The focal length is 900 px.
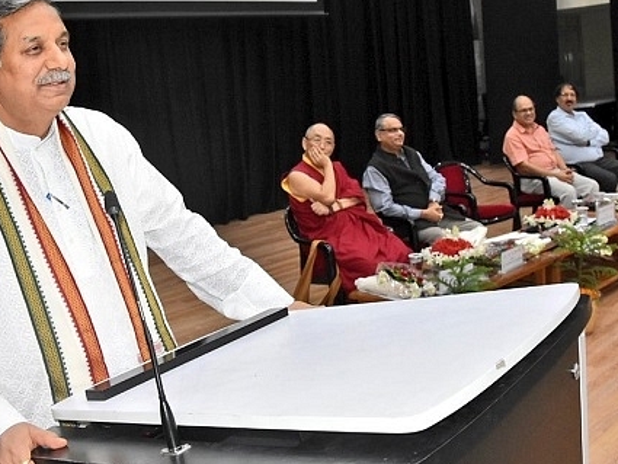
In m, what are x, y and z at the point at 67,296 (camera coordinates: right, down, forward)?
(-0.33, 0.09, 1.23)

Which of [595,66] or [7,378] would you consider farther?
[595,66]

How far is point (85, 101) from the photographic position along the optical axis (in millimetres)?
6995

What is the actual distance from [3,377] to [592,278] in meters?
3.79

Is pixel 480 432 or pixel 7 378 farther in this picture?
pixel 7 378

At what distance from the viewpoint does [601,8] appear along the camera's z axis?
13147 mm

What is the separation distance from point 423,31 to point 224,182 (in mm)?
3295

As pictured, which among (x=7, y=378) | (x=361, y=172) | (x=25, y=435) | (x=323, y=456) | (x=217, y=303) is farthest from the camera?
(x=361, y=172)

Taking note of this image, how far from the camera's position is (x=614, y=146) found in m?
7.26

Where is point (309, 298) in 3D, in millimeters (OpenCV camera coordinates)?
(-1, 339, 4576)

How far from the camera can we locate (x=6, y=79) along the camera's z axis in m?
1.23

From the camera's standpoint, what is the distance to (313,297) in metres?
5.11

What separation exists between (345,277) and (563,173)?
2.40 metres

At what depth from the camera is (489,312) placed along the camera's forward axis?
1067 millimetres

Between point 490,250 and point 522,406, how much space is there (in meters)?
3.32

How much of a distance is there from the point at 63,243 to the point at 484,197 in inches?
308

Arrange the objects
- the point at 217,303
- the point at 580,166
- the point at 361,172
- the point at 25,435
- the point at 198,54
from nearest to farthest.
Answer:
the point at 25,435
the point at 217,303
the point at 580,166
the point at 198,54
the point at 361,172

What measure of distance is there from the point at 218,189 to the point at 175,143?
67cm

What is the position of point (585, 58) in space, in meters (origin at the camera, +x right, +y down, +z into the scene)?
(4.08, -2.56, 13.50)

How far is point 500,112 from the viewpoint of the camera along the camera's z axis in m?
10.9

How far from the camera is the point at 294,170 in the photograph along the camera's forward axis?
4.61m

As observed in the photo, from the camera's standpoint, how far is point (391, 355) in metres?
0.94

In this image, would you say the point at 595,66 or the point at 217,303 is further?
the point at 595,66
